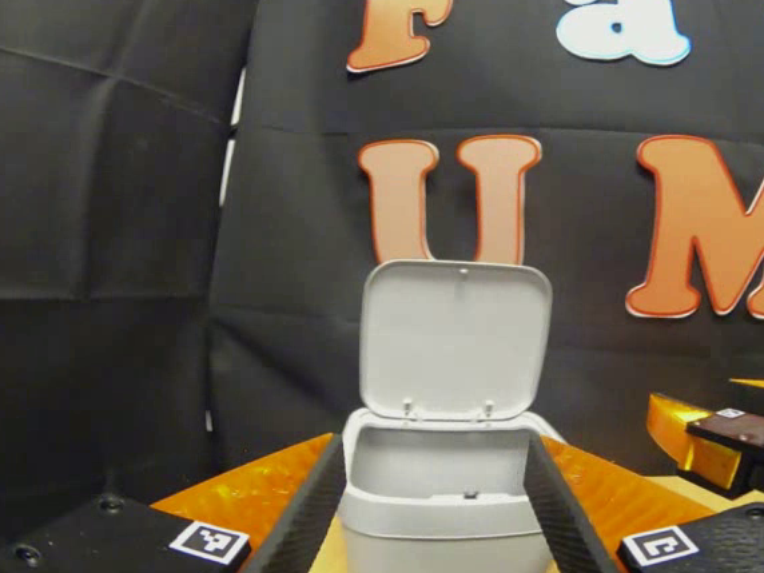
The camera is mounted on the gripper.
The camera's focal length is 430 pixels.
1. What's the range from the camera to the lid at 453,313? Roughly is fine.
The lid at 453,313 sits about 19 in away.
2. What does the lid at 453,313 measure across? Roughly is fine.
Looks like 9 in.
